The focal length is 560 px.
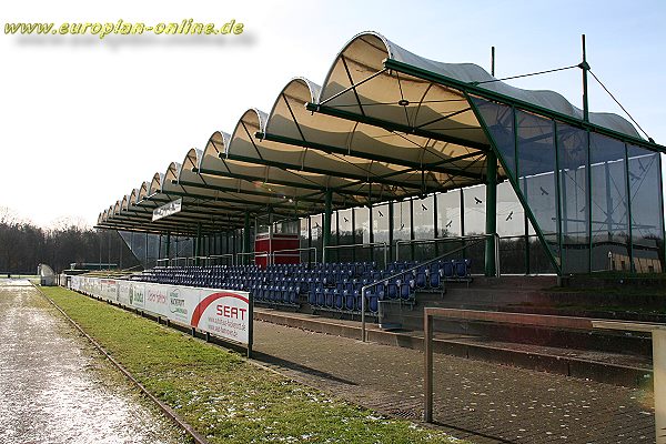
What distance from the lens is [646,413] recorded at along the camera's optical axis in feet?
20.6

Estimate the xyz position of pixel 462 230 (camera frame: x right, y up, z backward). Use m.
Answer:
(5.30, -0.34, -23.09)

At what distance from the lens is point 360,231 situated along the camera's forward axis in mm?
30188

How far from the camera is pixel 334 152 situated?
19.4m

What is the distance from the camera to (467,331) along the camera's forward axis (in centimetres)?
1151

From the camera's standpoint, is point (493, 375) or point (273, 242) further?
point (273, 242)

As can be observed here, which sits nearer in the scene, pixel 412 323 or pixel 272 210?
pixel 412 323

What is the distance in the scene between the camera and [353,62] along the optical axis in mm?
14375

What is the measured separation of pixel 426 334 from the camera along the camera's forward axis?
6.61 metres

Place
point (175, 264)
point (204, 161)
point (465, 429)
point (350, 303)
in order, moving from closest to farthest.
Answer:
point (465, 429) < point (350, 303) < point (204, 161) < point (175, 264)

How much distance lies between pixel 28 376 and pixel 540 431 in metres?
8.15

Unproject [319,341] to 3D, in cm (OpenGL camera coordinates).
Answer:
(-33, -286, -1351)

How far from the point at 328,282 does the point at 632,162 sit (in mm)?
9993

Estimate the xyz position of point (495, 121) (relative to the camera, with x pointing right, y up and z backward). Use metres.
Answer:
(3.81, 2.35, -13.20)

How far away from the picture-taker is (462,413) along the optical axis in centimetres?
654

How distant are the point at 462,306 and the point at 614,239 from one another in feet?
16.7

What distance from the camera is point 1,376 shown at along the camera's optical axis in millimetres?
9477

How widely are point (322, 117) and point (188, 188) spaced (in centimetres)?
1693

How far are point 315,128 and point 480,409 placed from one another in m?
13.4

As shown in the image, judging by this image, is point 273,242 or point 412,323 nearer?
point 412,323

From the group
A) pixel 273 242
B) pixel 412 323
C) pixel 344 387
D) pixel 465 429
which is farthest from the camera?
pixel 273 242

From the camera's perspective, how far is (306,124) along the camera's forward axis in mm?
18547

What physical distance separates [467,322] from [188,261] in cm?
4298
